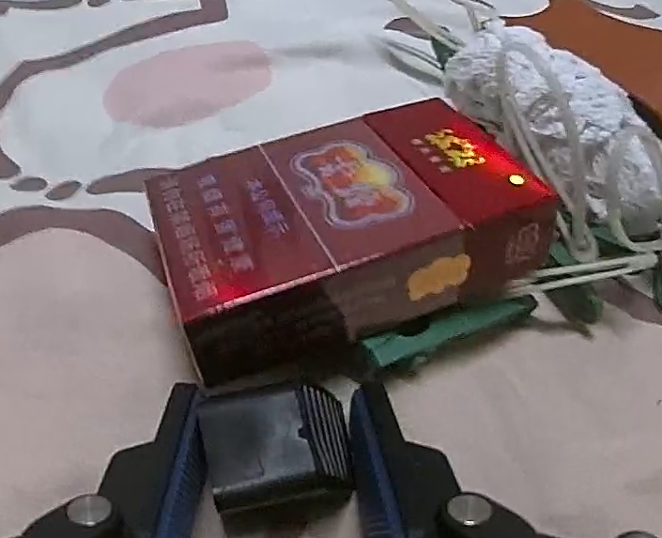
the point at column 481, row 107/the point at column 68, row 347 closer to camera:
point at column 68, row 347
spatial distance the point at column 481, row 107 to the point at column 46, row 446 (mm):
149
depth to the point at column 31, row 149 (mm):
176
the point at column 215, row 121 camera distance (mm):
186
